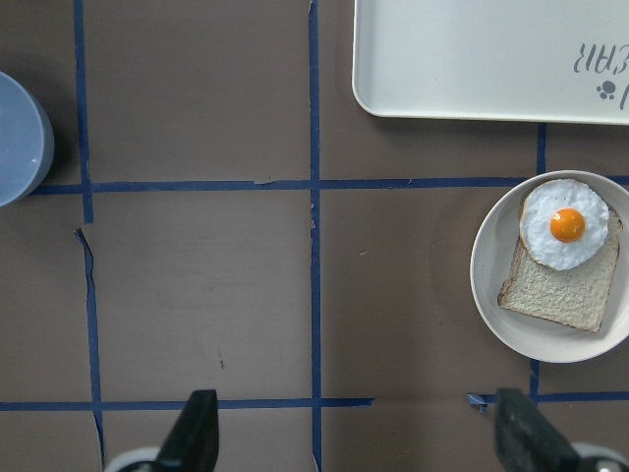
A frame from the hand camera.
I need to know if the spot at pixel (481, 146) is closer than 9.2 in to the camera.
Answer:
no
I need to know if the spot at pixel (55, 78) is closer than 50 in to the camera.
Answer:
yes
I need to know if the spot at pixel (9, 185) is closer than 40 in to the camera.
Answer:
yes
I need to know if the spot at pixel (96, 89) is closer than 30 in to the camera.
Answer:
yes
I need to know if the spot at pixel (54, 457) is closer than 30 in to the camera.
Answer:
yes
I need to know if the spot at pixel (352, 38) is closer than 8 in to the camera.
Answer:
no
